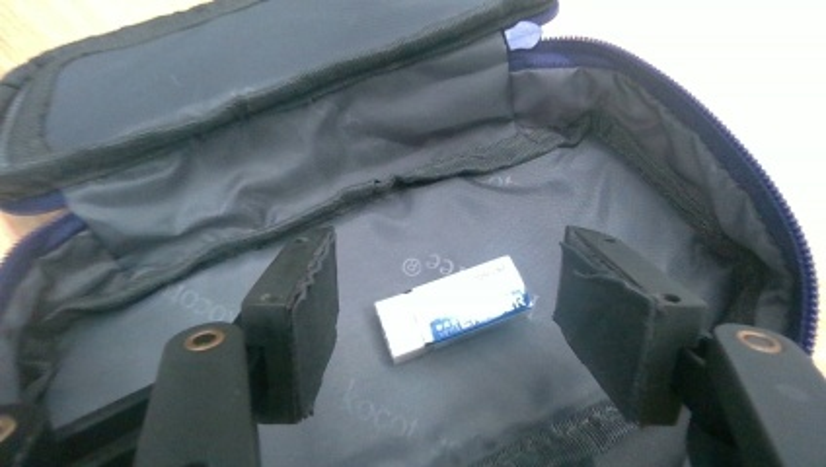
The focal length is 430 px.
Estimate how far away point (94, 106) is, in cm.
14.9
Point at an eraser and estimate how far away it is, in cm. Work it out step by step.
Pixel: (466, 302)
Endpoints: (385, 333), (522, 282)
Span in the image = sqrt((522 - 385)^2 + (333 - 282)^2) = 146 px
Real span ≈ 4.2 cm
Distance = focal length * real span / span in the image = 430 * 4.2 / 146 = 12.4 cm
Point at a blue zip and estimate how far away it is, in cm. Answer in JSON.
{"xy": [565, 53], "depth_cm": 14.5}
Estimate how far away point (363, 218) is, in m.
0.147
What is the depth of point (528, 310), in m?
0.128
